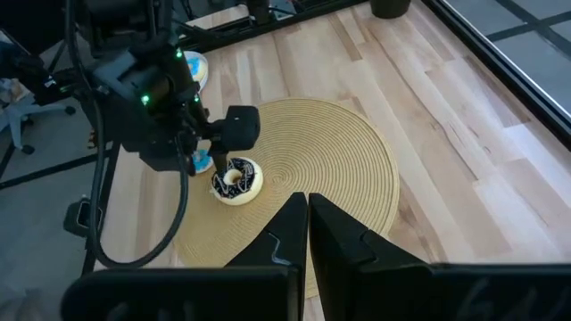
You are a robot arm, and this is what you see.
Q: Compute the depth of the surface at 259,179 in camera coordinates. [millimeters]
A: Roughly 454 mm from the viewpoint.
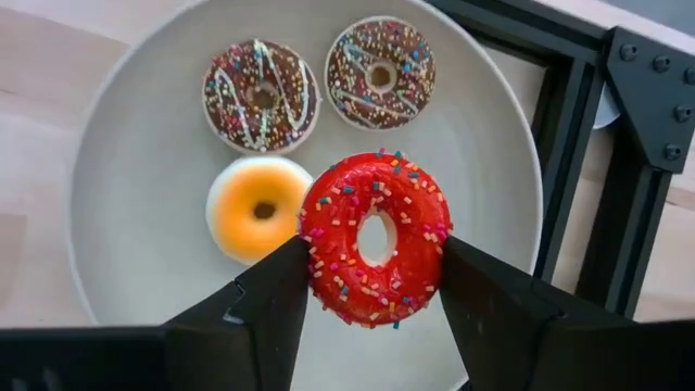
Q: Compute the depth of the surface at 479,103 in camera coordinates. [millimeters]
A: Roughly 160 mm from the viewpoint.
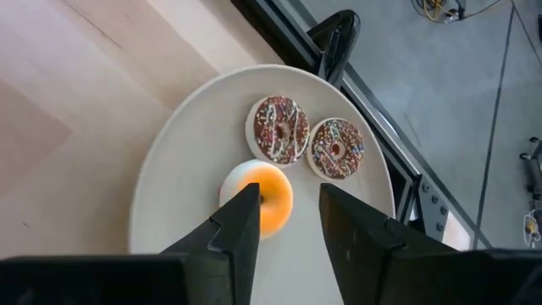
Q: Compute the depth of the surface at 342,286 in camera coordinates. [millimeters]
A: Roughly 92 mm from the viewpoint.
